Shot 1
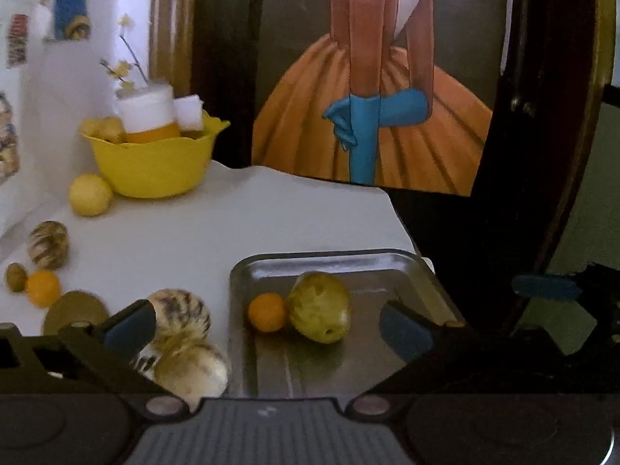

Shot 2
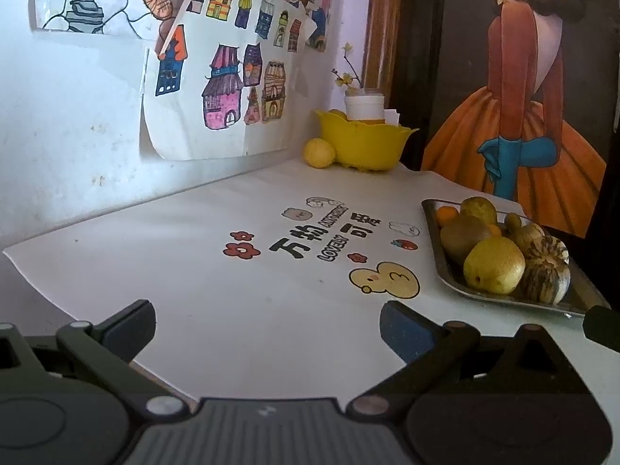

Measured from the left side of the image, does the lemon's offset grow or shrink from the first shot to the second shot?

grow

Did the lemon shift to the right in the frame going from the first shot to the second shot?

yes

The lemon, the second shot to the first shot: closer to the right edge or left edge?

left edge

